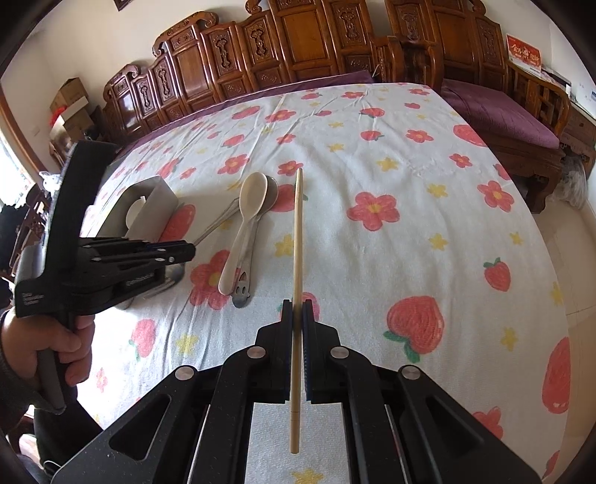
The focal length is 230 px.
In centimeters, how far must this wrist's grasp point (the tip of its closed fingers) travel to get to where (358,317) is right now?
6.5

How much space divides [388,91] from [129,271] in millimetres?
587

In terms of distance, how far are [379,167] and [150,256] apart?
0.878ft

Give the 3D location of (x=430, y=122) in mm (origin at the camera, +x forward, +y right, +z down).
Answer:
(307, 237, -228)

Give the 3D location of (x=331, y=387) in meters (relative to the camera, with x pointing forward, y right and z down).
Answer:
(0.066, 0.011, 0.045)

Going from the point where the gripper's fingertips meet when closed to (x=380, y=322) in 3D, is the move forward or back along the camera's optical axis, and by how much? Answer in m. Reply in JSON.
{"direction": "forward", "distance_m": 0.035}

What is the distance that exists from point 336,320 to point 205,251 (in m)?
0.17

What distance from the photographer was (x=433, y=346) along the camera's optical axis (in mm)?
141

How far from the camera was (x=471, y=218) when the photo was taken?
190mm

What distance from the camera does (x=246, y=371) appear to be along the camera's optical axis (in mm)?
68

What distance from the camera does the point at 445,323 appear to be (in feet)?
0.48

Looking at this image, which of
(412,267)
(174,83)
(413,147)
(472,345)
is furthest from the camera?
(174,83)

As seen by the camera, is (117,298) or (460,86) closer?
(117,298)

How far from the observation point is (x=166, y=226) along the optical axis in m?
0.31

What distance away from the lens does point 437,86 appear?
0.46m

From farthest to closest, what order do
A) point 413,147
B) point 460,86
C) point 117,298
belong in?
point 460,86, point 413,147, point 117,298

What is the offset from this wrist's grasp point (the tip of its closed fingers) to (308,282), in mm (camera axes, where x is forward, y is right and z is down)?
(70, 9, -9)

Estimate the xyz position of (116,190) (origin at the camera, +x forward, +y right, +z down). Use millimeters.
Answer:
(494, -520, -175)

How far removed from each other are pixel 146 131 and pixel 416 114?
5.856 feet

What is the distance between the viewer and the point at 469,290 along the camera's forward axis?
0.504 feet

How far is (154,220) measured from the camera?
0.919 ft

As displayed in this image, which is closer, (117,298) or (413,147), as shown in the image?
(117,298)

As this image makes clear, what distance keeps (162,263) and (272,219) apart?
135 mm

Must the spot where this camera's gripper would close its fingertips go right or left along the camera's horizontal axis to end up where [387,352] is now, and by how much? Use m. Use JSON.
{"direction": "right", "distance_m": 0.067}

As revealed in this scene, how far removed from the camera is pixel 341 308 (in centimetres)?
17.9

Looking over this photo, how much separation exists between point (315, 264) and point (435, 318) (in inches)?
4.57

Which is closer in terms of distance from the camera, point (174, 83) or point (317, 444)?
point (317, 444)
